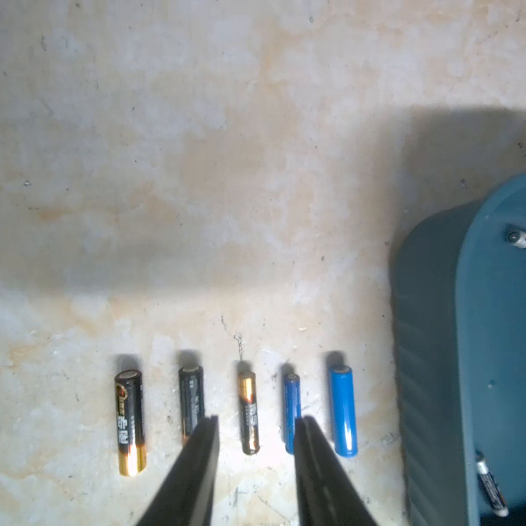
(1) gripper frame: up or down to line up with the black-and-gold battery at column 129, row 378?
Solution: In the tool frame, pointing straight at the black-and-gold battery at column 129, row 378 requires the gripper to move down.
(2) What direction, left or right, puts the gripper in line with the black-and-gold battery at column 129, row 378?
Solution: Aligning the TCP with the black-and-gold battery at column 129, row 378 requires a shift to the left.
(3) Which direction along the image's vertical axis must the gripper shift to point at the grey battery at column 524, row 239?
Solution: In the camera picture, the vertical way to aim at the grey battery at column 524, row 239 is up.
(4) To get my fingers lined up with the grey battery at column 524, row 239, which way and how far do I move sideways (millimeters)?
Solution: Lining my fingers up with the grey battery at column 524, row 239 takes a sideways move of 170 mm to the right.
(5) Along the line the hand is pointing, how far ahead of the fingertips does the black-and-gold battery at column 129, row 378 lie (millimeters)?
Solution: Ignoring sideways offset, the black-and-gold battery at column 129, row 378 is ahead of the fingertips along the approach axis by 50 mm.
